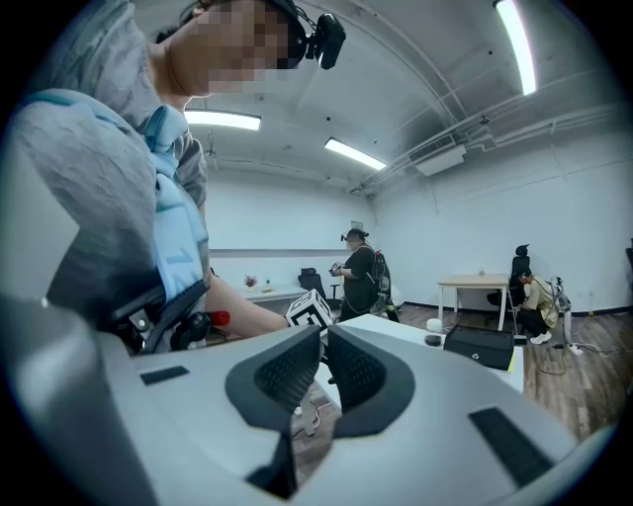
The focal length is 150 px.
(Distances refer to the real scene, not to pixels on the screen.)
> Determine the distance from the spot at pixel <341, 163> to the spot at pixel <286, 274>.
277 cm
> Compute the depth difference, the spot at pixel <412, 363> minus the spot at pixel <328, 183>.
-364 cm
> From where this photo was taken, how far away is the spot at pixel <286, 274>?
306 cm
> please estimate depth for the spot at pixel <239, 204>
278 cm
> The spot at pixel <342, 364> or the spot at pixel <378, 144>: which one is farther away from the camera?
the spot at pixel <378, 144>
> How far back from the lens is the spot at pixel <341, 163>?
312 cm
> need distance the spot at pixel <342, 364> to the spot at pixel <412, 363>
5 cm
